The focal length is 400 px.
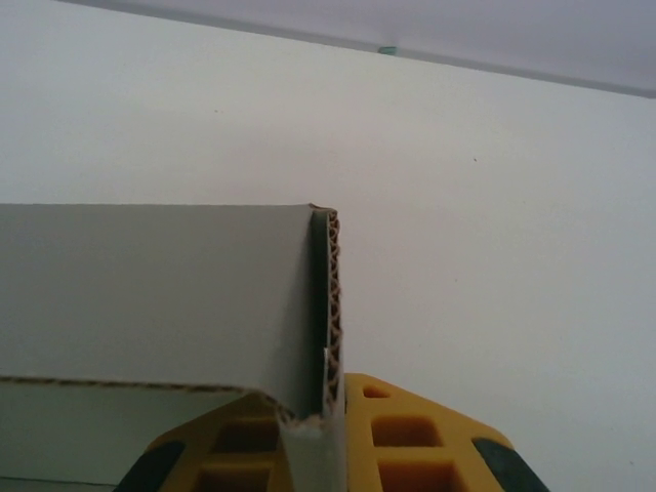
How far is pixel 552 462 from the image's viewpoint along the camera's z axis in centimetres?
19.3

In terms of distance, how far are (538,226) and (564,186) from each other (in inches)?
1.87

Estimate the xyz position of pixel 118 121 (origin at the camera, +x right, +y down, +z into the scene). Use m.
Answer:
(-0.160, -0.094, 0.300)

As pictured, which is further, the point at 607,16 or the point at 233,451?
the point at 607,16

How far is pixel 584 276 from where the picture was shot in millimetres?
250

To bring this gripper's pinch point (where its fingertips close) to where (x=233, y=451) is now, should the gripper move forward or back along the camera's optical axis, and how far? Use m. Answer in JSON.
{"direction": "back", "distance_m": 0.027}

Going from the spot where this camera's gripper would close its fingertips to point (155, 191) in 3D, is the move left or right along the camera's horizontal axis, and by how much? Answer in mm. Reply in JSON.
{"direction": "left", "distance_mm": 118}

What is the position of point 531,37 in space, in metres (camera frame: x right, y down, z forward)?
(0.174, -0.180, 0.343)

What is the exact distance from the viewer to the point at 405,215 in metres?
0.267

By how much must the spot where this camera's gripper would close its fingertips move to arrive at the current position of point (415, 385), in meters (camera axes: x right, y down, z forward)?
(0.044, 0.038, 0.115)

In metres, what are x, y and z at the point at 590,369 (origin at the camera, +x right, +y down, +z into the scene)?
(0.144, 0.068, 0.218)

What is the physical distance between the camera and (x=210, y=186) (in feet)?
0.890

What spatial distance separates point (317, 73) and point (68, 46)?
8.66 inches

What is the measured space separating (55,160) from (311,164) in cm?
17.9

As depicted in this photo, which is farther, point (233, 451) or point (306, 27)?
point (306, 27)

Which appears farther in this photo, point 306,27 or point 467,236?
point 306,27

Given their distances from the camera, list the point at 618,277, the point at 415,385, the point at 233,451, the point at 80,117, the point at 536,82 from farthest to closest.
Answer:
the point at 536,82, the point at 80,117, the point at 618,277, the point at 415,385, the point at 233,451

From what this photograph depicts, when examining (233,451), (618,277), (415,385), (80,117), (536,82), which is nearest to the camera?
(233,451)

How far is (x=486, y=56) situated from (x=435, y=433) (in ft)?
1.250

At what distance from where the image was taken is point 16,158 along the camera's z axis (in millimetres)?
276

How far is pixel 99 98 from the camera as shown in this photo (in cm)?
31.3

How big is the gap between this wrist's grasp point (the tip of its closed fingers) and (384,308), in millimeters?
141

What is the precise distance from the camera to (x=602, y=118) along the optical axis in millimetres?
332

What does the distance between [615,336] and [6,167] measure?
403mm

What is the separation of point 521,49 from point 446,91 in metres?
0.083

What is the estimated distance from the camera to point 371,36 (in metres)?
0.372

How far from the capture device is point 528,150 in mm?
307
